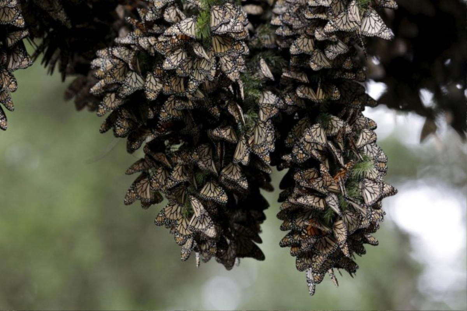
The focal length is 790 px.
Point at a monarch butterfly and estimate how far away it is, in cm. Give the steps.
Position in the image: (262, 140)
Edges: (261, 159), (263, 122)
Apparent size = sqrt((263 - 261)^2 + (159 - 122)^2) = 37 px
True size ≈ 5.0 cm
Depth = focal length * true size / apparent size = 790 * 5.0 / 37 = 106.8 cm
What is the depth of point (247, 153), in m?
1.07
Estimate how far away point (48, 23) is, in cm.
121.4
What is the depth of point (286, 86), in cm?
114.5
